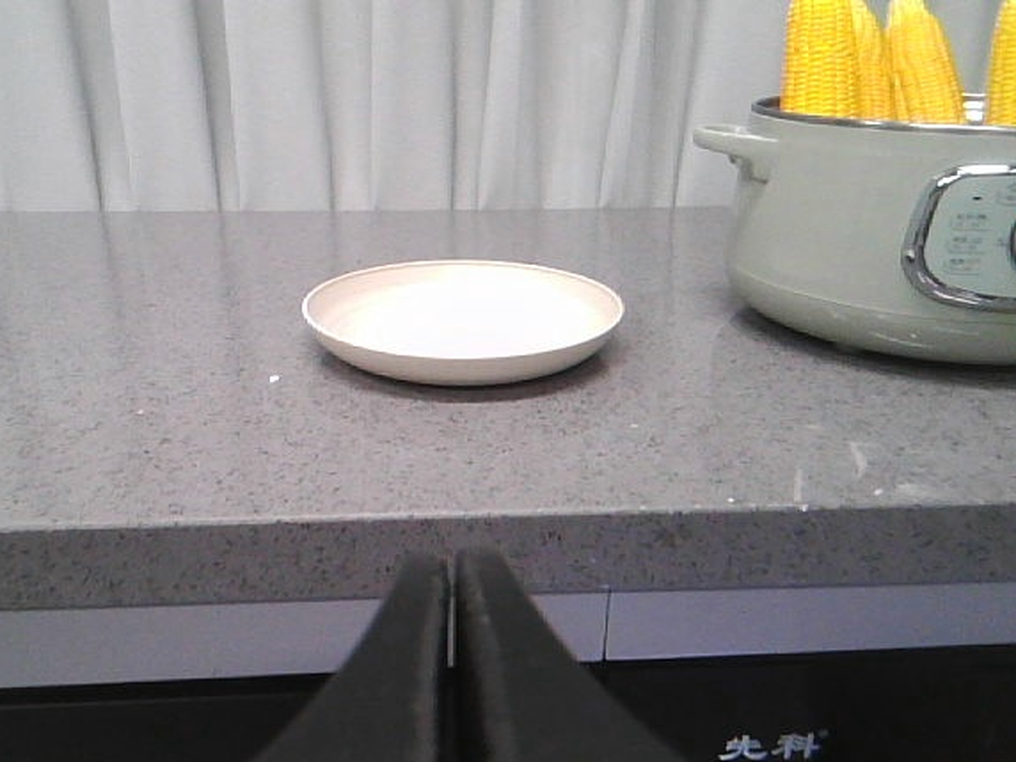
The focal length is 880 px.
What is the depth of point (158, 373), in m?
0.512
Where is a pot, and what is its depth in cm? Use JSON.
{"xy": [883, 235], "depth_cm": 46.9}
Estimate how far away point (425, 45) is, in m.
0.877
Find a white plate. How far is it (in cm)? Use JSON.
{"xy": [425, 320], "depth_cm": 57.4}
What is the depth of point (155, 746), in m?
0.412
